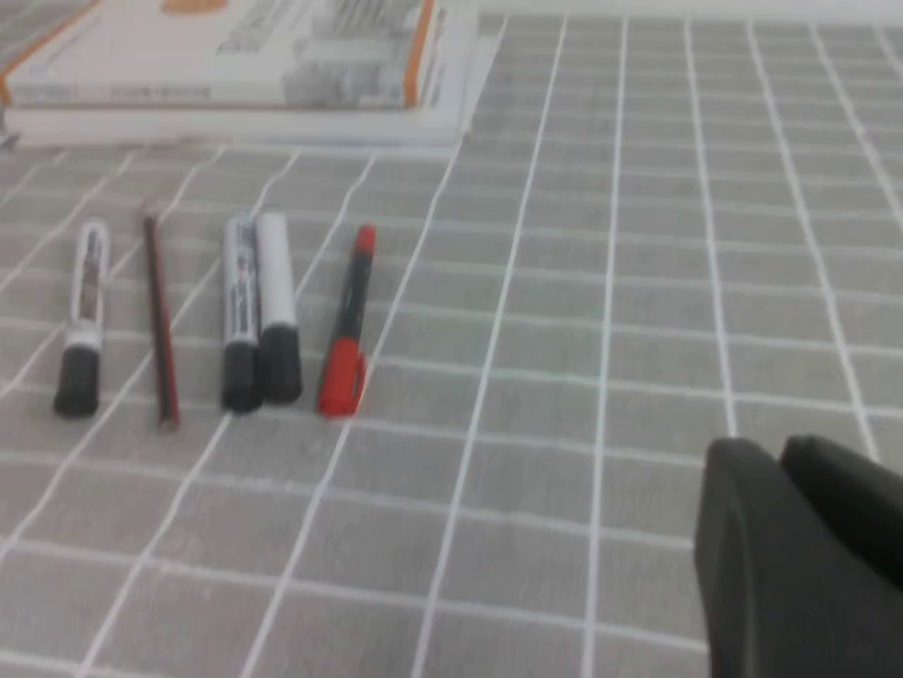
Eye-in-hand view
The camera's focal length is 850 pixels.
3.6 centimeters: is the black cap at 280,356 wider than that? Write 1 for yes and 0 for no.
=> 0
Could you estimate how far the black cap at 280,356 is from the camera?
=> Around 35 centimeters.
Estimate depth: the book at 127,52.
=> Around 56 centimeters.
